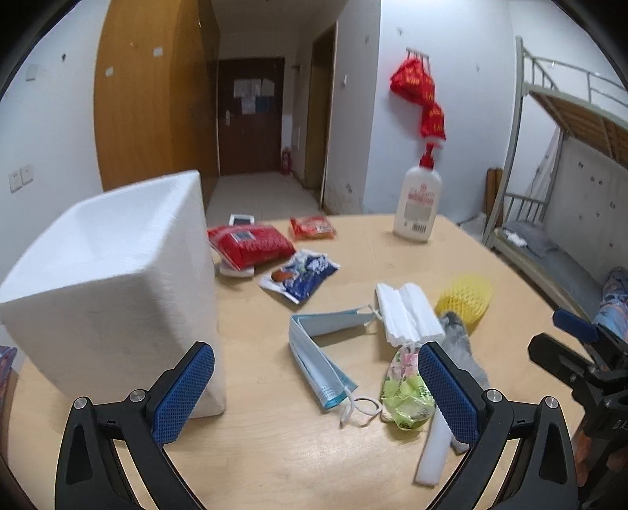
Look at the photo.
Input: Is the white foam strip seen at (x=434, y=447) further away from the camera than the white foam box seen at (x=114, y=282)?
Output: yes
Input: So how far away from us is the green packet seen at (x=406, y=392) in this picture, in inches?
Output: 7.1 inches
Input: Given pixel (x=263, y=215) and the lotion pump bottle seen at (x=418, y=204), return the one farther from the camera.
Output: pixel (x=263, y=215)
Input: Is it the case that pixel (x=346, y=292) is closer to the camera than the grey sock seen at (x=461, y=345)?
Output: no
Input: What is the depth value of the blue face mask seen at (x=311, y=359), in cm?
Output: 20.5 centimeters
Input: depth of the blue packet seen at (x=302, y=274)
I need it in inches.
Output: 12.6 inches
